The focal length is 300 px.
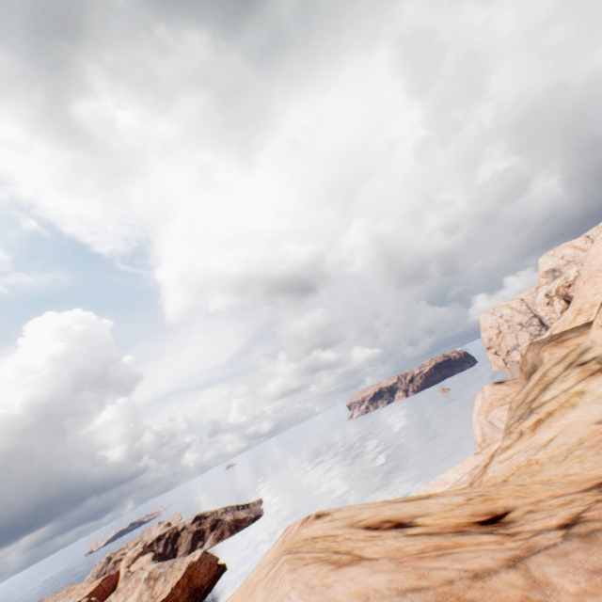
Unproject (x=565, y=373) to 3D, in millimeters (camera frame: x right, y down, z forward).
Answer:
(9945, 2738, 11305)

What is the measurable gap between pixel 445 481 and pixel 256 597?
19.8 meters

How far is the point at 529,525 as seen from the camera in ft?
13.4

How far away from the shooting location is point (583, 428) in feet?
25.9

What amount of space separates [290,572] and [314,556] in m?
0.59

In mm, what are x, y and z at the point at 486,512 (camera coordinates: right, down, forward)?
(3216, 3656, 5211)

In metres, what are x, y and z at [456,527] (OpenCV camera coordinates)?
(2.41, 3.51, 4.66)

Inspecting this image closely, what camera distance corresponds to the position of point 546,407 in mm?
10375

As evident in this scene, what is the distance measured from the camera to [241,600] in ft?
15.1

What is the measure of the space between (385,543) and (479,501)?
2827mm

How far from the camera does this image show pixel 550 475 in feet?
20.4

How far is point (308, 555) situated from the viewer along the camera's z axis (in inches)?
174

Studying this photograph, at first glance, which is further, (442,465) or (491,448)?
(442,465)

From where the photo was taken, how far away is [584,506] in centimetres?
402

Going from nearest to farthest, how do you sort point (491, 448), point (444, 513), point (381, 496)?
point (444, 513), point (491, 448), point (381, 496)

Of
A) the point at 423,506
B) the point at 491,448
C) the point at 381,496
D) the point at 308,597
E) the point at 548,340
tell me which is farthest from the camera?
the point at 381,496

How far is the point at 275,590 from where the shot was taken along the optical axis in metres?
3.75

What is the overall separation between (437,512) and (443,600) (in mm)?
3298

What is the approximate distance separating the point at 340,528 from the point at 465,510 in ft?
7.67

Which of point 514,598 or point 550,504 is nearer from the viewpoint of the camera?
point 514,598

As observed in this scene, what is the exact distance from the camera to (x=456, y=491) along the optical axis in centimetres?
739

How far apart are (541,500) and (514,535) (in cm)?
148

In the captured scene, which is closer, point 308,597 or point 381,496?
point 308,597
